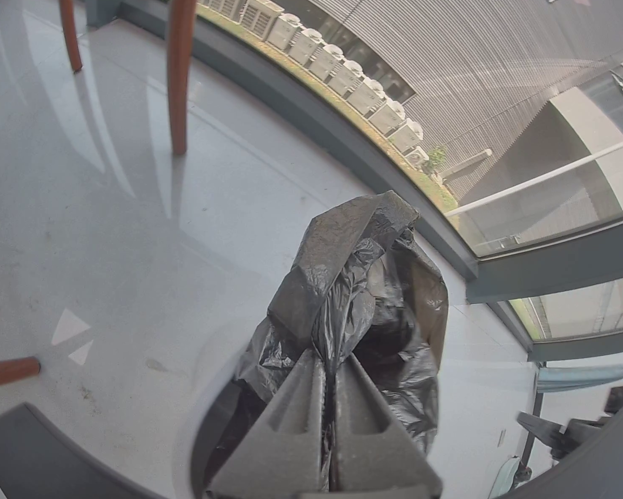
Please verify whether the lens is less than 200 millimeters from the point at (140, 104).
No.
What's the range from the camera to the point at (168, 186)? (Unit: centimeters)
31.0
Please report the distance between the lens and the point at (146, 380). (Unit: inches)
9.4
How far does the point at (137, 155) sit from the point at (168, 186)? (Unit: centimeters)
8.1
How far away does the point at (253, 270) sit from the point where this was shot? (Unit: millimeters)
357
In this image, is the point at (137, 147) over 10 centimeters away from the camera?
Yes.
